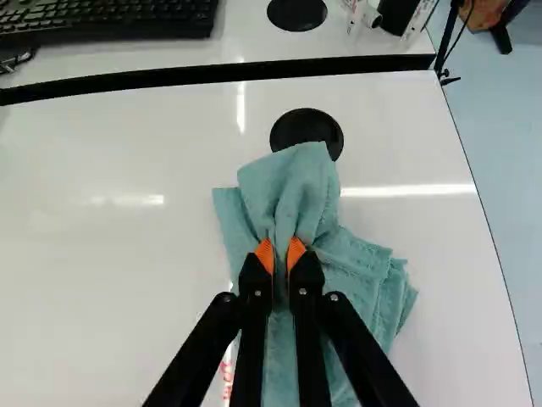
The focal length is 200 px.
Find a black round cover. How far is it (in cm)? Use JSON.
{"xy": [306, 132], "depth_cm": 25.0}
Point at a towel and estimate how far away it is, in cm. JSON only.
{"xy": [300, 191], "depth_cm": 15.6}
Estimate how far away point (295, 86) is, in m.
0.271
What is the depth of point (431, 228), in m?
0.218
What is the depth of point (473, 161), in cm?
106.8
